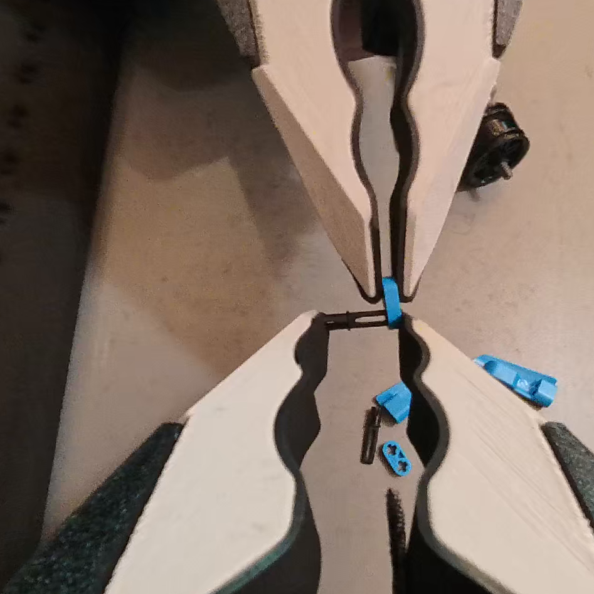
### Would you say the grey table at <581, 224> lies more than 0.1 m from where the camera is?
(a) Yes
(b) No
(a)

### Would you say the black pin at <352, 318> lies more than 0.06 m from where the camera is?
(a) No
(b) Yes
(b)

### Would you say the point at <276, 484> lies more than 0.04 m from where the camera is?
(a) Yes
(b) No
(a)

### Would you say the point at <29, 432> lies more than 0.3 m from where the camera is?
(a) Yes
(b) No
(b)

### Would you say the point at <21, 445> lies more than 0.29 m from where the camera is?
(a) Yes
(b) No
(b)

